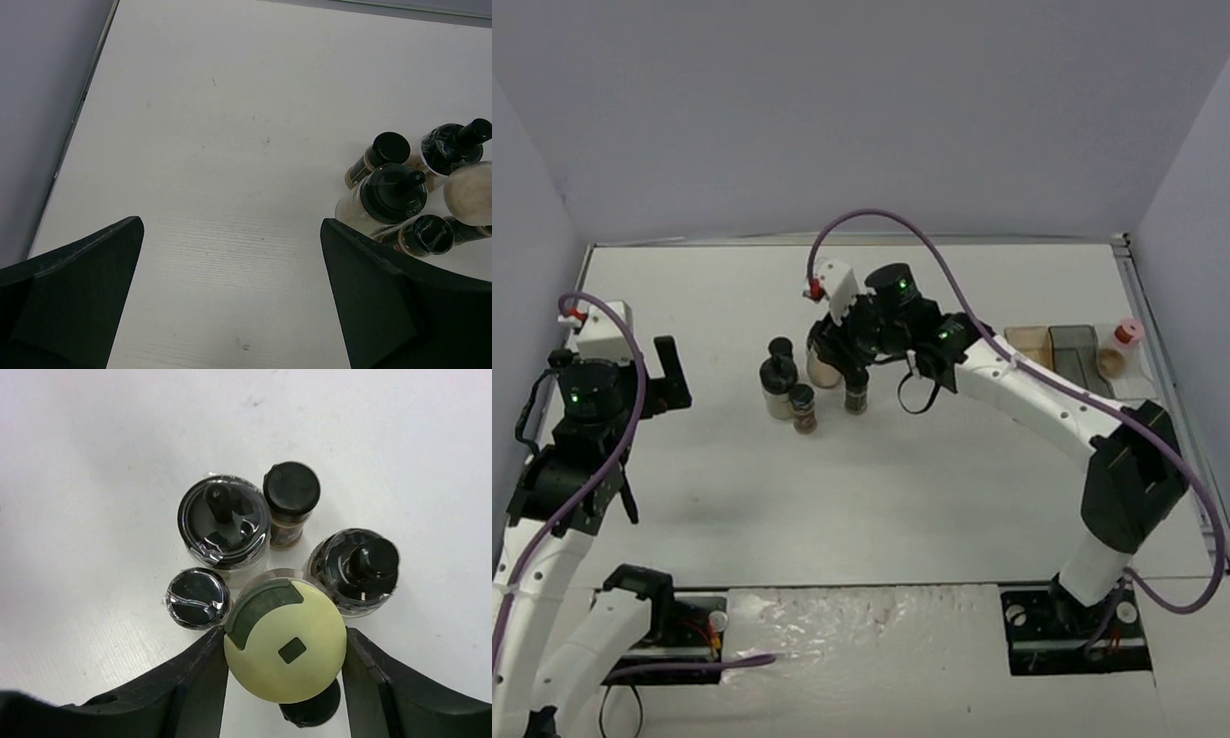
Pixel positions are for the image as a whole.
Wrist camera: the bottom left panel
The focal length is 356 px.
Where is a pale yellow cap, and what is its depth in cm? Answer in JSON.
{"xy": [285, 652], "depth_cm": 13.1}
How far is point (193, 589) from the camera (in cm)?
22.5
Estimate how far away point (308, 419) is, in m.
0.369
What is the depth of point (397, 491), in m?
0.366
